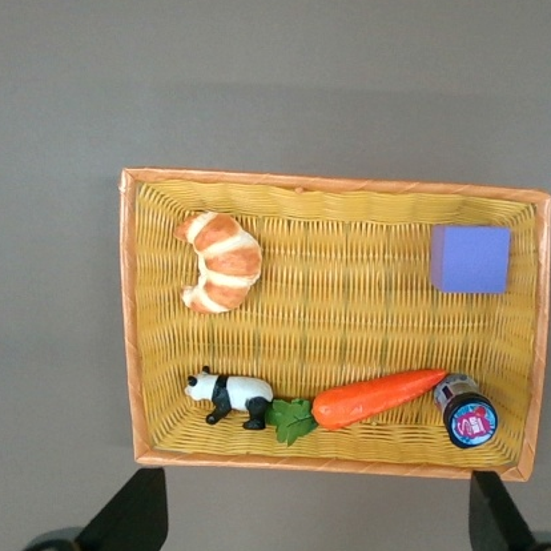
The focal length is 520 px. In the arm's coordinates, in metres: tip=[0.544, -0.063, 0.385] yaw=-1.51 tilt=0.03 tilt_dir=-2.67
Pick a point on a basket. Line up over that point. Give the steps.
Basket: pixel (344, 308)
Where the gripper would land: (336, 323)
Error right in the image ≈ 0.008 m
Error up in the image ≈ 0.016 m
Image right, in the arm's axes = (cos(yaw), sin(yaw)) = (cos(-1.51), sin(-1.51)) = (0.061, -0.998)
Image up, in the arm's axes = (-sin(yaw), cos(yaw)) = (0.998, 0.061)
Move = error right · image right + error up · image up = 0.008 · (0.061, -0.998) + 0.016 · (0.998, 0.061) = (0.016, -0.007) m
Goal = tip + move = (0.544, -0.063) + (0.016, -0.007) = (0.560, -0.070) m
Distance to move = √(0.016² + (-0.007)²) = 0.017 m
Already lined up (within 0.02 m)? 0.017 < 0.02, so yes
